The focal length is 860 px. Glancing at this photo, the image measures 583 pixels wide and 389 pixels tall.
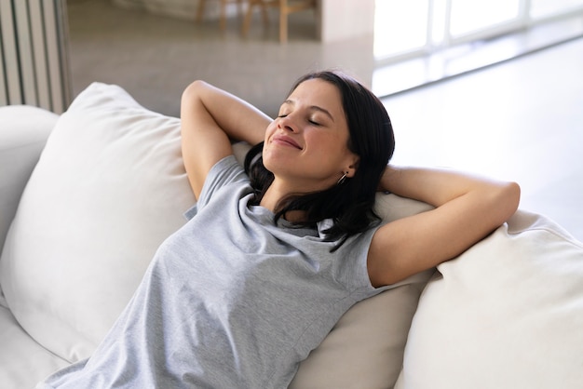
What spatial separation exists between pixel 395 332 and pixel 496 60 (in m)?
4.50

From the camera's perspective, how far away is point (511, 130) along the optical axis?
4391mm

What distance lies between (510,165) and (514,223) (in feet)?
8.61

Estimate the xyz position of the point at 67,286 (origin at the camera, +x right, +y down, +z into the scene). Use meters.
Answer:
(-0.46, 0.19, 1.75)

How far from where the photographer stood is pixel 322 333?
1.42 metres

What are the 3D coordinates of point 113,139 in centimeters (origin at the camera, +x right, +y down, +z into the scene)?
(-40, -12, 190)

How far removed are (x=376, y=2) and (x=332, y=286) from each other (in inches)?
170

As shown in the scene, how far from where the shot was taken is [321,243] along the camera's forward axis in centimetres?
143

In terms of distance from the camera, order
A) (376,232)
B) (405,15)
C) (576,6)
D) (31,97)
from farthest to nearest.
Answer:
(576,6), (405,15), (31,97), (376,232)

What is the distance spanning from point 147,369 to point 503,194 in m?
0.63

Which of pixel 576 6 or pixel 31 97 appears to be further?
pixel 576 6

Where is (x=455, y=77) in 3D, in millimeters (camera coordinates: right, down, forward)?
(1022, -727, 5320)

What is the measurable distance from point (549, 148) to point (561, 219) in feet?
2.94

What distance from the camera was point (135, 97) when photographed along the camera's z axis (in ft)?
15.1

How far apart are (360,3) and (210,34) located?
0.88m

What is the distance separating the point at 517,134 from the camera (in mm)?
4332

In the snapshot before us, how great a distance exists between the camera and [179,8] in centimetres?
495

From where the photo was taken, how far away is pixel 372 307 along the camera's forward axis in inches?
56.3

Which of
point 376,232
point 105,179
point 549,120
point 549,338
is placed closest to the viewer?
point 549,338

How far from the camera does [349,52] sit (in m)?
4.99

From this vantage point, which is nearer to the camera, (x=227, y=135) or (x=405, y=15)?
(x=227, y=135)

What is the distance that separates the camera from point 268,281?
140cm
